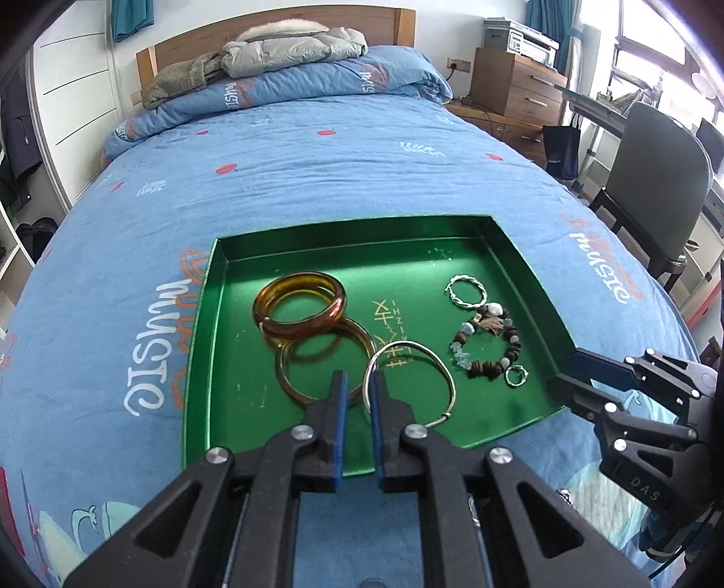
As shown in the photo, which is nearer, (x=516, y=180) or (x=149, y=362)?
(x=149, y=362)

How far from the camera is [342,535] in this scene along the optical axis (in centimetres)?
13.2

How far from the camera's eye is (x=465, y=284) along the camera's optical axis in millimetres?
257

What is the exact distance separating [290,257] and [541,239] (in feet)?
1.09

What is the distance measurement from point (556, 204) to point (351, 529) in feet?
1.85

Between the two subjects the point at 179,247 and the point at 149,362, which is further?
the point at 179,247

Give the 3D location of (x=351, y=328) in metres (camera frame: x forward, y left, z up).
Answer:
(0.213, 0.005, -0.018)

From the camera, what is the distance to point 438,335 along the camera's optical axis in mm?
222

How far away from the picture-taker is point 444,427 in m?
0.18

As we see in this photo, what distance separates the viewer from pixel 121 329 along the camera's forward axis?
21.7 cm

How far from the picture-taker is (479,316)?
222 mm

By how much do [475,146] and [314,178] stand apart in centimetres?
43.6

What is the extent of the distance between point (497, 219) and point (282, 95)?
96.8cm

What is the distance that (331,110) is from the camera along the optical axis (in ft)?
2.32

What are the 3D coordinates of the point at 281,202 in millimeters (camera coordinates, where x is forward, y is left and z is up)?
(347, 104, 138)

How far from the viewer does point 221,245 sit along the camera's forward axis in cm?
25.1

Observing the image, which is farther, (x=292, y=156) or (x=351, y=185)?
(x=292, y=156)

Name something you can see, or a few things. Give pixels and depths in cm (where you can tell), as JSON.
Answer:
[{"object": "silver bangle", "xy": [410, 385]}, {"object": "bed", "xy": [317, 172], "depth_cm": 40.9}, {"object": "twisted silver bracelet", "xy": [466, 292]}, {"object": "grey padded jacket", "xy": [290, 48]}, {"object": "thinner brown bangle", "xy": [326, 362]}, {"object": "amber bangle", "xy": [300, 304]}]
